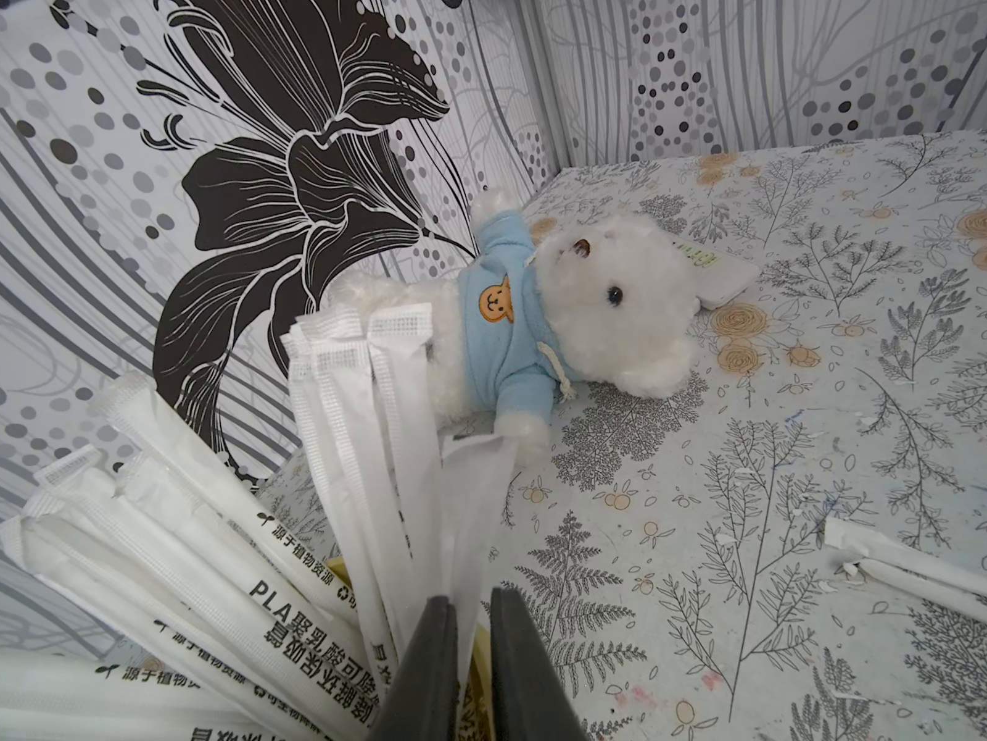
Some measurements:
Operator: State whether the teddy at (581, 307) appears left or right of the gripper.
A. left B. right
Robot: B. right
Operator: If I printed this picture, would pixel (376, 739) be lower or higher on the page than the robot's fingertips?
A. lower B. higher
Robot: A. lower
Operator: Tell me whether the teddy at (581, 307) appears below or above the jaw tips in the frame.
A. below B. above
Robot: B. above
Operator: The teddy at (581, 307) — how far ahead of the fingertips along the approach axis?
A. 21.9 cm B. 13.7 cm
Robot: A. 21.9 cm
